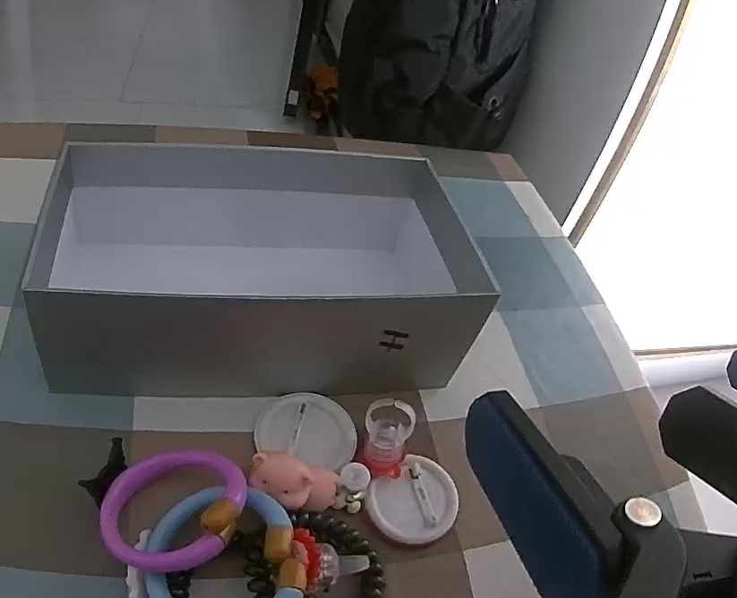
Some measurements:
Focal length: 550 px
[INFO] the open grey rectangular cardboard box located at <261, 338> depth value (m): 0.20
[INFO] point <245, 393> depth from viewpoint (m): 0.23
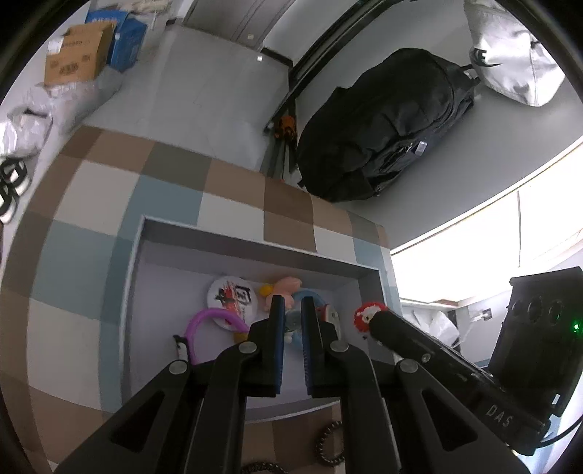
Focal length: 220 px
[INFO] the grey box located at <251, 250> depth value (m): 0.13
[INFO] point <330, 407> depth from viewpoint (m): 0.17
